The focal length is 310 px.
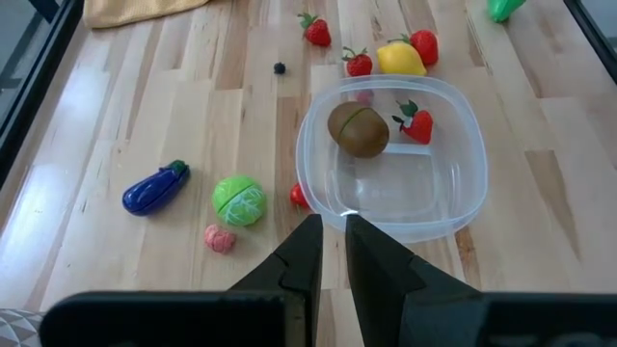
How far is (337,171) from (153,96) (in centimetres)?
25.9

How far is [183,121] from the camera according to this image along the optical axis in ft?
1.241

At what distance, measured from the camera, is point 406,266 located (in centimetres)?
6.9

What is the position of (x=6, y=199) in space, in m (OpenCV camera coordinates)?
(-0.341, 0.026, 0.346)

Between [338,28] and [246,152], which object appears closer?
[246,152]

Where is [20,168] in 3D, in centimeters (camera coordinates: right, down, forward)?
(-34.2, -0.9, 36.4)

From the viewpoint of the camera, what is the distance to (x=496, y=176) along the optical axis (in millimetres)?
320

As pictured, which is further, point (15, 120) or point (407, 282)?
point (15, 120)

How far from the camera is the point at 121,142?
37.1 cm

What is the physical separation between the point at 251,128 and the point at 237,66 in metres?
0.105

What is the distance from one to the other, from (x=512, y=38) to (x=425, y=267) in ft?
1.492

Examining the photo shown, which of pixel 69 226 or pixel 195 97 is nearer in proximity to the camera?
pixel 69 226

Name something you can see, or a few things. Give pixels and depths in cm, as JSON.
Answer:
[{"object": "red strawberry", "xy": [415, 122], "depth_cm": 32.8}, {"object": "brown kiwi", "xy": [359, 130], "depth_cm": 31.4}]

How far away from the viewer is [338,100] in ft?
1.235

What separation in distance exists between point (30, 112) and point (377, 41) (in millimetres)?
457

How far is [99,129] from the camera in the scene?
0.382 m

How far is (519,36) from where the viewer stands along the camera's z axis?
403 millimetres

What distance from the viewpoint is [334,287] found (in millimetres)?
284
